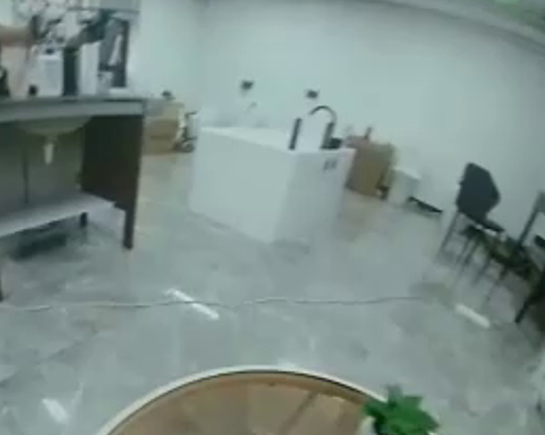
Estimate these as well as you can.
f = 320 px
The camera is separated from the point at column 401, row 215 by 12.7 feet.
When the point at column 200, row 304 and the point at column 363, row 308 are compared by distance to the camera, the closer is the point at column 200, row 304.
Looking through the camera, the point at column 327, row 166 is about 8.2 feet away.
